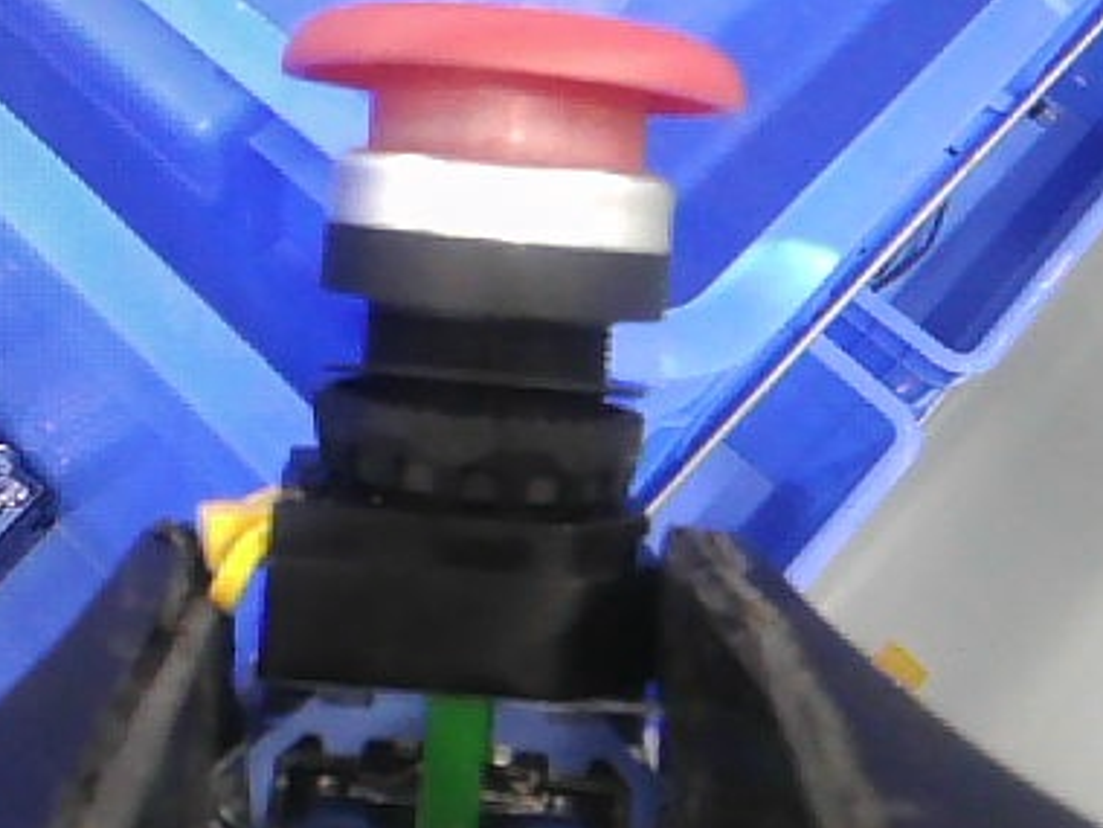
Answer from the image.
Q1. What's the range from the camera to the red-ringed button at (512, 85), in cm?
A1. 11.5 cm

